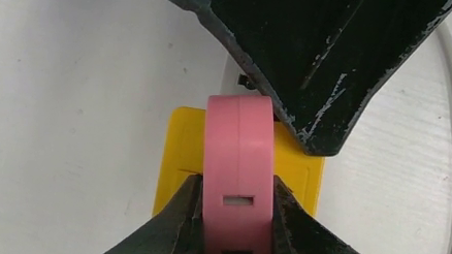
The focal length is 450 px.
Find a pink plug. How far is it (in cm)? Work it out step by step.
Location: (238, 141)
Edges: (202, 219), (271, 219)
Apparent size = 271 - 202 = 69 px
Physical size: about 1.7 cm
Distance from the camera = focal length * physical size / apparent size = 450 * 1.7 / 69 = 11.1 cm
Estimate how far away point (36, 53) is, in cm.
27.4
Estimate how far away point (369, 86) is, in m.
0.143
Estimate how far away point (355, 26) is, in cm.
12.7
